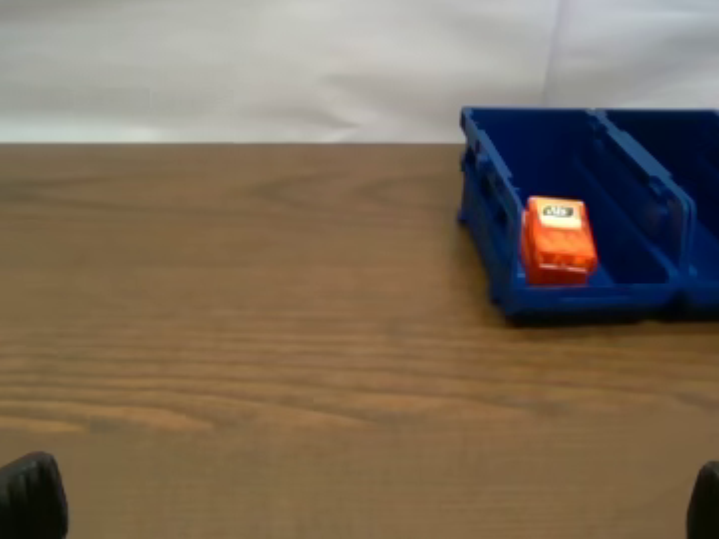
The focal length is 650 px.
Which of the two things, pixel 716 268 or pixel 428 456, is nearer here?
pixel 428 456

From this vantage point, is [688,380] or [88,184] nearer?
[688,380]

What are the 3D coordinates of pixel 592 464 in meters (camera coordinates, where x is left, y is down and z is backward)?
(-0.110, 0.092, -0.305)

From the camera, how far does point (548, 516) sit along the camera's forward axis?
281 mm

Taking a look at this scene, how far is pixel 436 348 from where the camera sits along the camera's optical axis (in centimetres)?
37.2

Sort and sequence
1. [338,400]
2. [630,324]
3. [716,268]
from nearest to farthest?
[338,400] → [630,324] → [716,268]

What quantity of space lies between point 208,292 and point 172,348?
5.5 cm

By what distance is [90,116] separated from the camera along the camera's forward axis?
57.8 cm

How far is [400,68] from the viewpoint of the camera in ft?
1.852

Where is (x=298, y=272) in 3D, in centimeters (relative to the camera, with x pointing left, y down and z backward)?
(4.0, 0.2, -43.1)

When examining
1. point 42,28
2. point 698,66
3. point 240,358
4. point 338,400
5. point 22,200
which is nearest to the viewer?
point 338,400

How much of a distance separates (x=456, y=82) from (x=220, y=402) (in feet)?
1.220

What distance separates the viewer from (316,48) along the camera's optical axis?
21.75 inches

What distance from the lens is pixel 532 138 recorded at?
0.473m

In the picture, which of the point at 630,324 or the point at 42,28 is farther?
the point at 42,28

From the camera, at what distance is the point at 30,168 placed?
54.6 centimetres

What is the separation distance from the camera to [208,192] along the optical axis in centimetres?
52.1

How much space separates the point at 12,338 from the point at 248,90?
0.299 metres

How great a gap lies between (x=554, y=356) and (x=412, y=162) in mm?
264

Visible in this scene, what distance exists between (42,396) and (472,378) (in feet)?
0.736

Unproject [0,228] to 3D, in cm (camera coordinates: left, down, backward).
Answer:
(25.9, -3.0, -46.7)

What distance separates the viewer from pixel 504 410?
33.2cm

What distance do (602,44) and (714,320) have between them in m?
0.283
